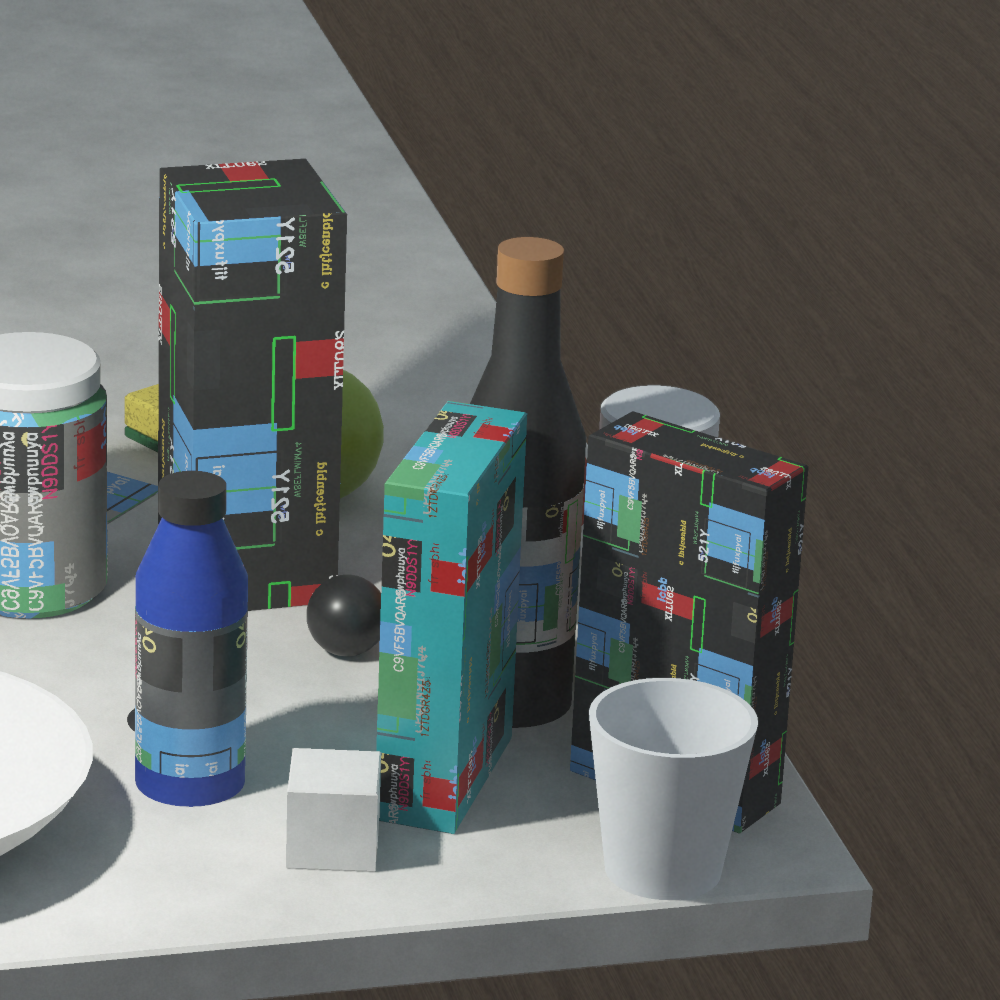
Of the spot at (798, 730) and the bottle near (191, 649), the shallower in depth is the bottle near (191, 649).
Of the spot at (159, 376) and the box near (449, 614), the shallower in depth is the box near (449, 614).
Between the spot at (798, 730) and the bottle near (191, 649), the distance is 1.76 m.
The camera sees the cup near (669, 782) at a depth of 1.65 m.
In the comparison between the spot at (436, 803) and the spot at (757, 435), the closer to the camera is the spot at (436, 803).
